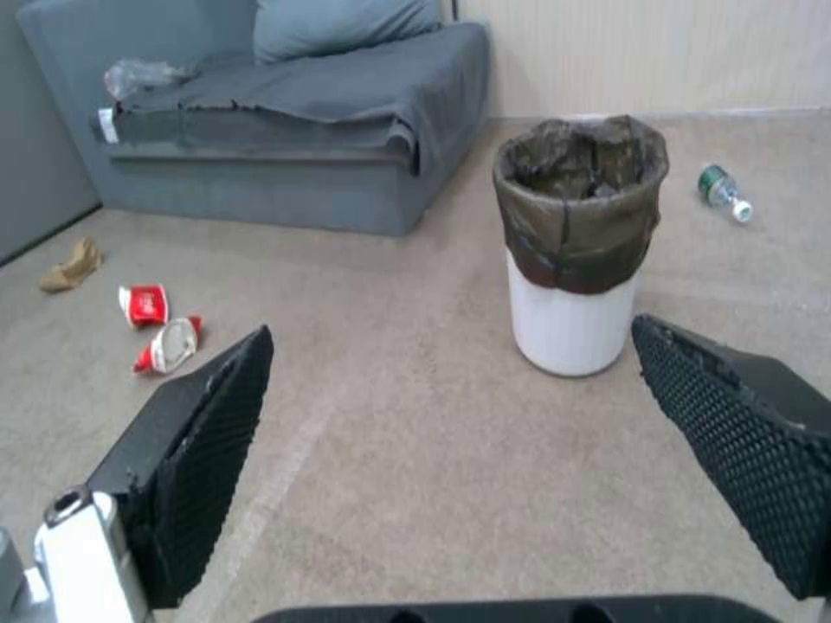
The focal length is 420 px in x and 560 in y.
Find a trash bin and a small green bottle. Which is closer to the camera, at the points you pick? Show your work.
Trash bin: pixel (578, 184), depth ≈ 76.3 cm
Small green bottle: pixel (717, 187), depth ≈ 97.6 cm
Comparison: 76.3 < 97.6
Closer: trash bin
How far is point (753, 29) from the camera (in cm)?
126.5
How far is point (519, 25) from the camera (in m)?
1.534
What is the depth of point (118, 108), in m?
1.424
